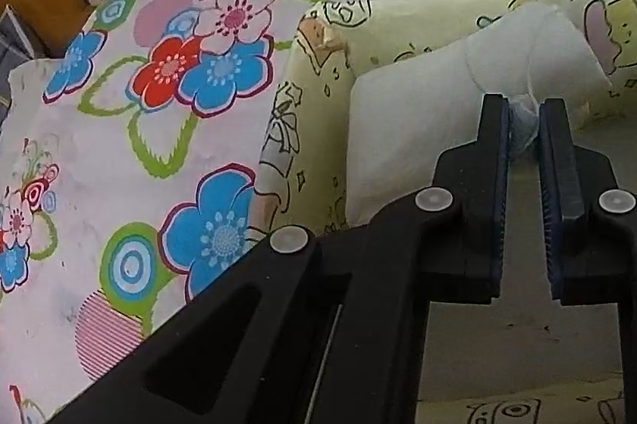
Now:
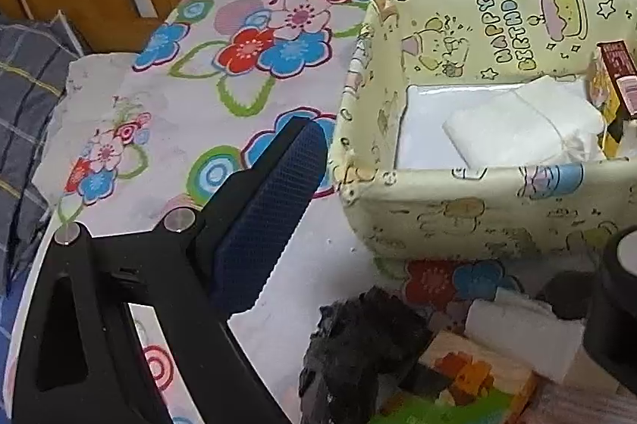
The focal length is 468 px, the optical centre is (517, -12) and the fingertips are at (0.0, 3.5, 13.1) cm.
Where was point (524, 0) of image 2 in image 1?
[556, 17]
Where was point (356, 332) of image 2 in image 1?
out of view
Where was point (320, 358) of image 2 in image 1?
out of view
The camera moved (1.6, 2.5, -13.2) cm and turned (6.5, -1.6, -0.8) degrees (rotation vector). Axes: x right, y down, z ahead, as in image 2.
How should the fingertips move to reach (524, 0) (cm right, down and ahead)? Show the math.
In image 1: (556, 17)
Lens distortion: small
With the camera's turn undone = (556, 17) rotated by (-6.5, 1.6, 0.8) degrees = (569, 72)
Parallax in y = 72 − 0 = 72 px
Pixels from centre = 72 − (-12) = 84 px
Depth = (focal length × move down − pixels from centre × move ahead) / parallax = (468 × 2.5 − 84 × (-13.2)) / 72 = (1170 − (-1108.8)) / 72 = 2278.8 / 72 = 31.7 cm
Right of the camera = (x − centre x) × depth / focal length = (524 − 517) × 31.7 / 468 = 0.5 cm
Down from the camera = (y − centre y) × depth / focal length = (0 − (-12)) × 31.7 / 468 = 0.8 cm
Offset = (right, down, depth) − fingertips = (0.5, 0.8, 31.7) − (0.0, 3.5, 13.1) = (0.5, -2.7, 18.6) cm
Between the fingers? no
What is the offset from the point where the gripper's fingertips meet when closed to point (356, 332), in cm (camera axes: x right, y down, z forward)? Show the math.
In image 1: out of view, so can't triangulate
Depth ≈ 16.8 cm
Right of the camera ≈ -7.7 cm
Down from the camera ≈ 16.4 cm
Offset = (right, down, depth) − fingertips = (-7.7, 16.4, 16.8) − (0.0, 3.5, 13.1) = (-7.7, 12.9, 3.7) cm
Between the fingers? no
